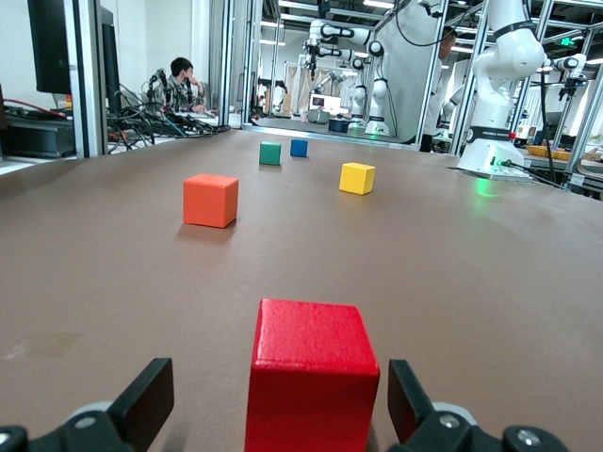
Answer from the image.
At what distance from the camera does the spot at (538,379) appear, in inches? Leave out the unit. 8.5
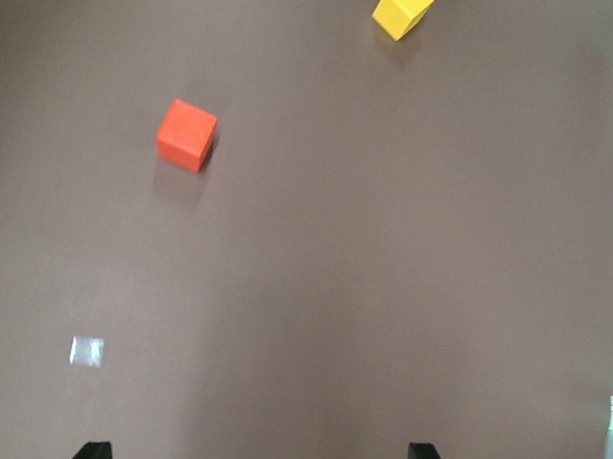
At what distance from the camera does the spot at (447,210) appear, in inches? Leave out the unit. 25.5
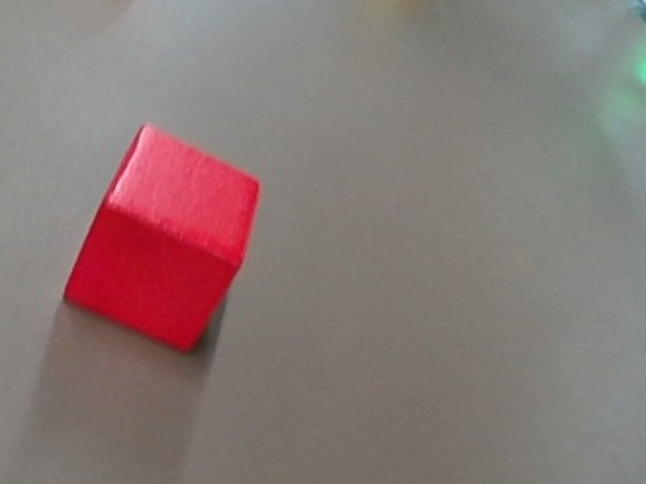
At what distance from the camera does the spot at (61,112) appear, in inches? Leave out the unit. 13.0
